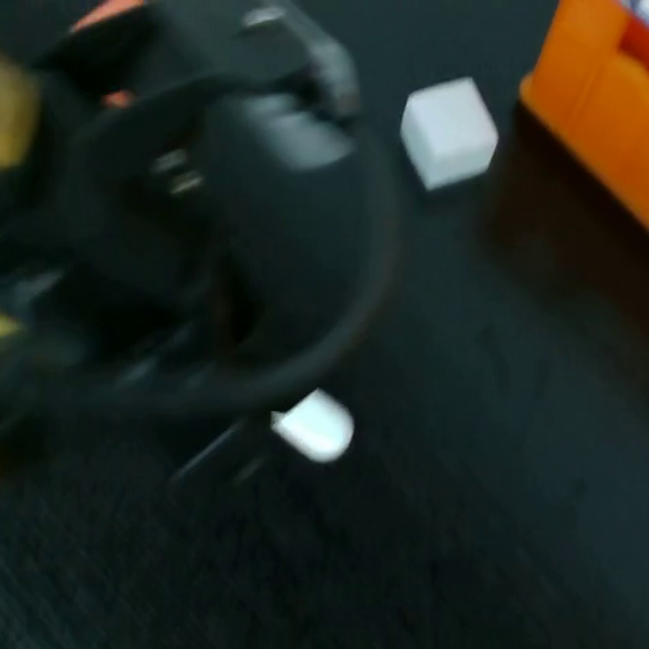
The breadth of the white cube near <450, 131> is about 4 centimetres.
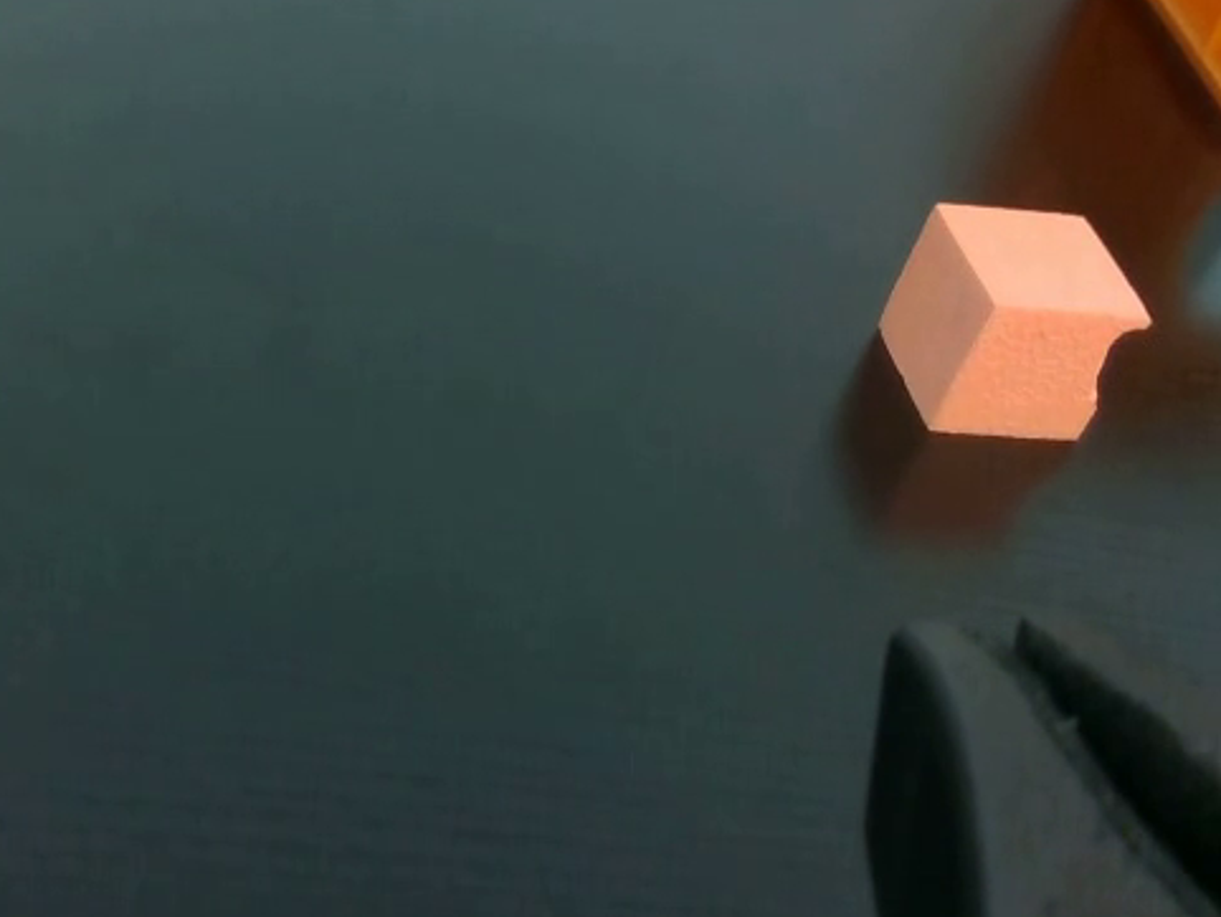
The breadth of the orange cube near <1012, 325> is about 5 centimetres.
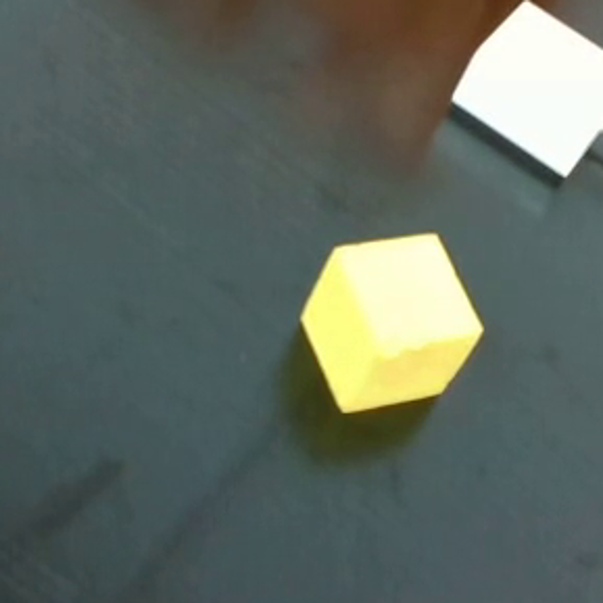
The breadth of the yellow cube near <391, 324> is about 5 centimetres.
